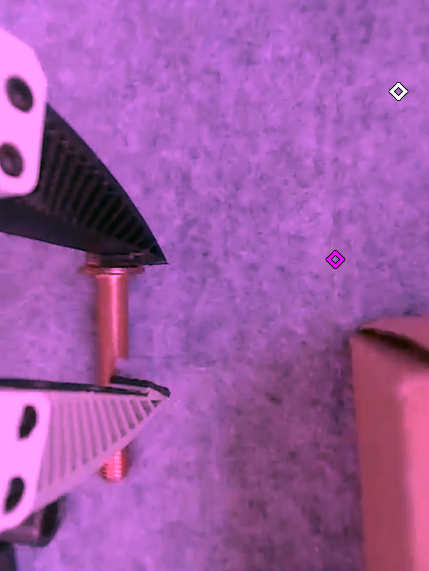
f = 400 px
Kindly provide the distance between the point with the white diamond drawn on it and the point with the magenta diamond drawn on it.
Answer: 2.1 inches
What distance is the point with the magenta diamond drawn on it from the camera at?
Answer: 4.9 inches
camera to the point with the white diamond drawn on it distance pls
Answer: 4.8 inches
